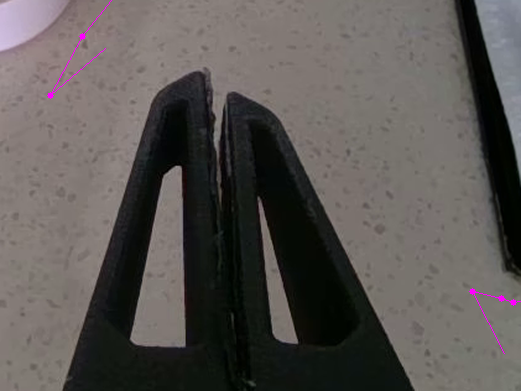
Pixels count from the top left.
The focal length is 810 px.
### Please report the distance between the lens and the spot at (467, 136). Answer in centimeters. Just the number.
36.3

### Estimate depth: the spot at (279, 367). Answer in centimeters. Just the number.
8.5

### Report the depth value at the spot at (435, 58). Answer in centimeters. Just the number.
38.2

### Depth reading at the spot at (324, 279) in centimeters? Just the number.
9.9

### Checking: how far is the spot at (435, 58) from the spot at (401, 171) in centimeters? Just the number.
6.4

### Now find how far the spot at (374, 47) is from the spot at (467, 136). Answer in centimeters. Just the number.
5.9

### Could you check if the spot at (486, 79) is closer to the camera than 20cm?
no

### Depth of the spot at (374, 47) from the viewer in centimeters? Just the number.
38.2

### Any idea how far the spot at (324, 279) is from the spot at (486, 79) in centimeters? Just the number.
29.5

